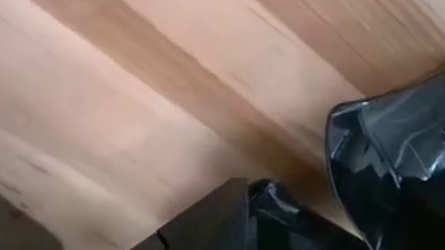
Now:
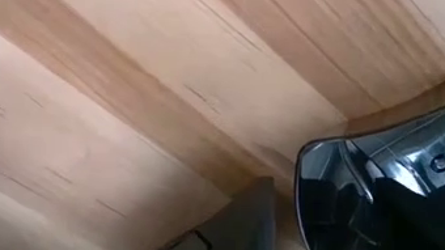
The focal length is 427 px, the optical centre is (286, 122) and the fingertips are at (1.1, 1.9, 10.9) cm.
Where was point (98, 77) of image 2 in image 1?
[159, 70]
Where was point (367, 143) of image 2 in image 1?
[382, 114]
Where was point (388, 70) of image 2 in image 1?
[398, 52]
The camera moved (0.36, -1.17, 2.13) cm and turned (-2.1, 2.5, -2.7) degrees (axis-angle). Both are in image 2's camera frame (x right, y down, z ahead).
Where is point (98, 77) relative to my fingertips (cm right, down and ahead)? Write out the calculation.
In image 1: (159, 70)
Lens distortion: small
With the camera's turn undone = (159, 70) rotated by (2.1, -2.5, 2.7) degrees = (141, 47)
Disparity in x = 141 - 98 = 43 px
Pixels from centre = 141 - 286 = -145 px
Depth = (focal length * move right - pixels from centre * move ahead) / disparity = (427 * 0.36 - (-145) * 2.13) / 43 = (153.72 - (-308.85)) / 43 = 462.57 / 43 = 10.8 cm
Right of the camera = (x - centre x) * depth / focal length = (98 - 286) * 10.8 / 427 = -4.8 cm
Down from the camera = (y - centre y) * depth / focal length = (77 - 122) * 10.8 / 427 = -1.1 cm
Offset = (right, down, depth) - fingertips = (-4.8, -1.1, 10.8) - (1.1, 1.9, 10.9) = (-5.9, -3.0, -0.1) cm
Between the fingers? no
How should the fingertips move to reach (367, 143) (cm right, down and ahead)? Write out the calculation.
In image 1: (382, 114)
Lens distortion: small
With the camera's turn undone = (382, 114) rotated by (2.1, -2.5, 2.7) degrees = (363, 103)
Disparity in y = 103 - 143 = -40 px
Pixels from centre = 103 - 122 = -19 px
Depth = (focal length * move down - pixels from centre * move ahead) / disparity = (427 * (-1.17) - (-19) * 2.13) / (-40) = (-499.59 - (-40.47)) / (-40) = -459.12 / (-40) = 11.5 cm
Right of the camera = (x - centre x) * depth / focal length = (367 - 286) * 11.5 / 427 = 2.2 cm
Down from the camera = (y - centre y) * depth / focal length = (143 - 122) * 11.5 / 427 = 0.6 cm
Offset = (right, down, depth) - fingertips = (2.2, 0.6, 11.5) - (1.1, 1.9, 10.9) = (1.1, -1.3, 0.6) cm
Between the fingers? maybe
